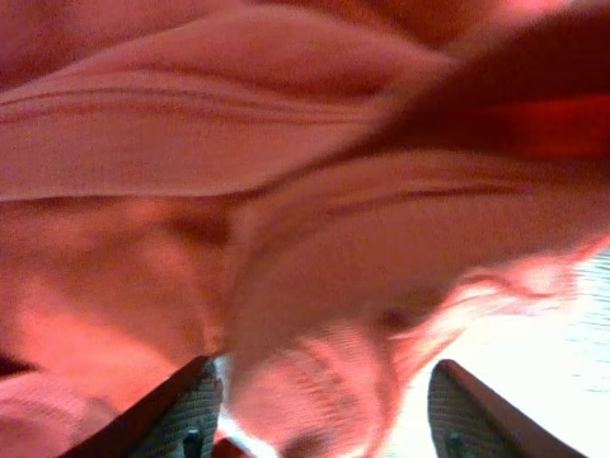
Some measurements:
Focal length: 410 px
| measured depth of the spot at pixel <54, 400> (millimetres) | 174 |
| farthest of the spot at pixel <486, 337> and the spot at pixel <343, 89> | spot at pixel <486, 337> |
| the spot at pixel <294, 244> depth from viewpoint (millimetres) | 140 |
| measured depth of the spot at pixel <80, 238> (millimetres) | 142 |
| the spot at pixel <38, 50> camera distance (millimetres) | 118 |
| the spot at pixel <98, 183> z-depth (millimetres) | 134 |
